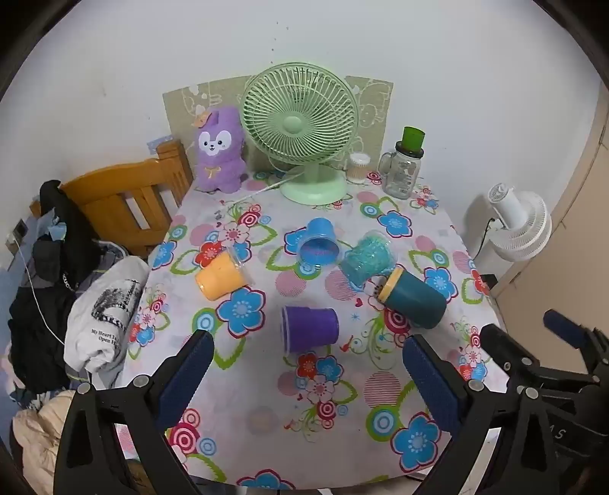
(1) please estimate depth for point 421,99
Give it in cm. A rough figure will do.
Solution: Approximately 46 centimetres
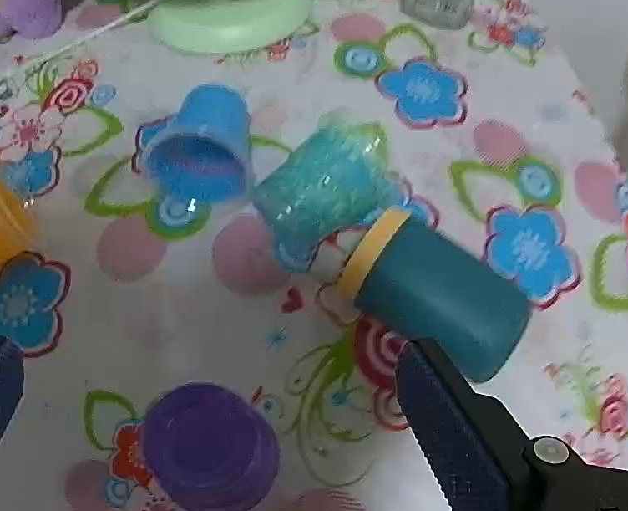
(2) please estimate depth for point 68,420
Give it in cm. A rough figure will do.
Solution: Approximately 29 centimetres
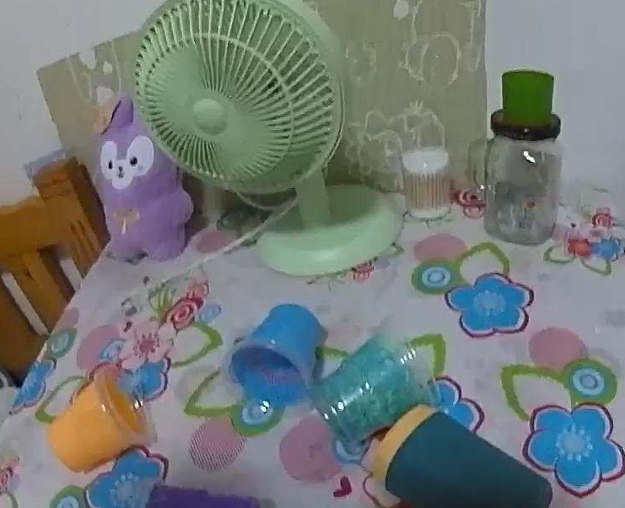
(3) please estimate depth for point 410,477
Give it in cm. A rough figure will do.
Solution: Approximately 30 centimetres
